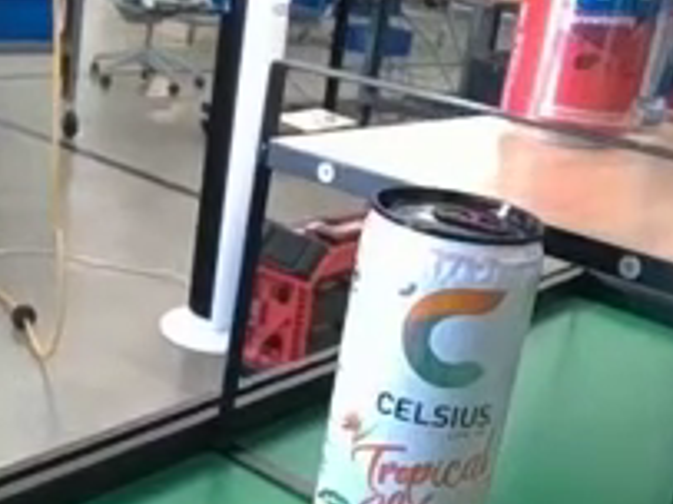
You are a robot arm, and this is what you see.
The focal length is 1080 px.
Camera-to-point at (479, 300) range? A rough figure will do. -> 0.3 metres
What's the length of the vector from the point at (150, 61) to the point at (412, 193)? A rough figure will do. -> 4.4 metres
distance from camera to the point at (555, 160)? A rough figure will do. -> 0.5 metres
Are the camera and the point at (260, 14) more than 1.2 metres apart? Yes or no? -> Yes
